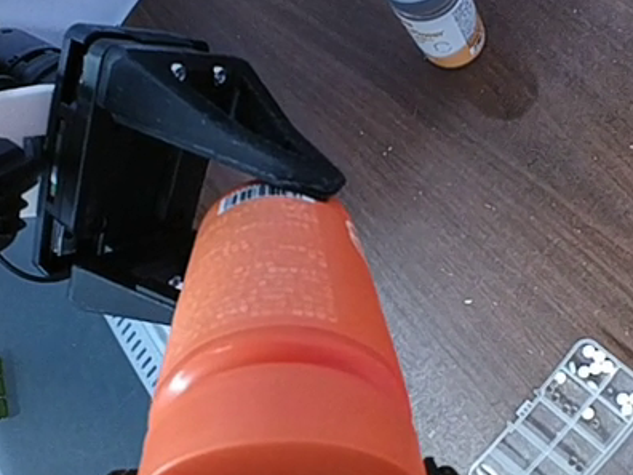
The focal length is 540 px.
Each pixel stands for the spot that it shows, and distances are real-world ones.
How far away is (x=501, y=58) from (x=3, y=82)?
13.61 inches

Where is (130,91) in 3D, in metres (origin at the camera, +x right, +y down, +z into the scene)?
(-0.056, -0.044, 0.154)

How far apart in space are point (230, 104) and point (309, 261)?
9.2 centimetres

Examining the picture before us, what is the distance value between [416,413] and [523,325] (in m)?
0.10

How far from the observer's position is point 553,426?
33.5cm

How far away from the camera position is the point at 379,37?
434 mm

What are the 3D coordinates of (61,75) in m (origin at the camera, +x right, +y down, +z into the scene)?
(-0.088, -0.055, 0.167)

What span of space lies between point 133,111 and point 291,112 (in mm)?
321

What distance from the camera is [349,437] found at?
73mm

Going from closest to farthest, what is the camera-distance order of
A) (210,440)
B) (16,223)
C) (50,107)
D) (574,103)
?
1. (210,440)
2. (16,223)
3. (50,107)
4. (574,103)

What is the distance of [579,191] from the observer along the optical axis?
350mm

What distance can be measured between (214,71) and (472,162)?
0.26 m

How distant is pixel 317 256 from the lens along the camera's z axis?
120 mm

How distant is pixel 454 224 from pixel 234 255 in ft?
0.97

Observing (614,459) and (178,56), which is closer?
(178,56)

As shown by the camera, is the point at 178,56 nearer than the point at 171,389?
No

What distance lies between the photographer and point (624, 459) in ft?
1.01

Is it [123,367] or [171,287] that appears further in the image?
[123,367]

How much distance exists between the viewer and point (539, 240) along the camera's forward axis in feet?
1.18

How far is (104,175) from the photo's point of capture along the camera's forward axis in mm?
179

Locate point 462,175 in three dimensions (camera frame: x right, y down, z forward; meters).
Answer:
(0.109, -0.045, 0.391)

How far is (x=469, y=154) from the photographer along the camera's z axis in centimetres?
39.1

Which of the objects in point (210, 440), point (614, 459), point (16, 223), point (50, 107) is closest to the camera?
point (210, 440)
